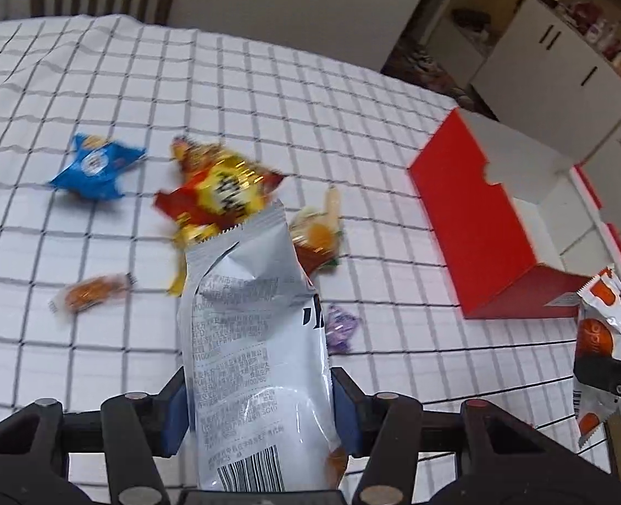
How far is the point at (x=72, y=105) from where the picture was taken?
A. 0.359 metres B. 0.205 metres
A
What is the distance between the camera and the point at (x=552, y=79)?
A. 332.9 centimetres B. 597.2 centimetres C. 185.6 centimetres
C
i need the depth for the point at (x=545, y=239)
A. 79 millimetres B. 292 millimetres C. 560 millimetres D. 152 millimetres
C
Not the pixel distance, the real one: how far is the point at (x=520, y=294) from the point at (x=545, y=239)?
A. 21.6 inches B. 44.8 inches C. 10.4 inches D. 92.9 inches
C
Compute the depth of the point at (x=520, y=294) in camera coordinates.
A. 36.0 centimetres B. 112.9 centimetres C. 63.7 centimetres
A
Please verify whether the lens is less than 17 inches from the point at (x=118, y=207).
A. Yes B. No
A
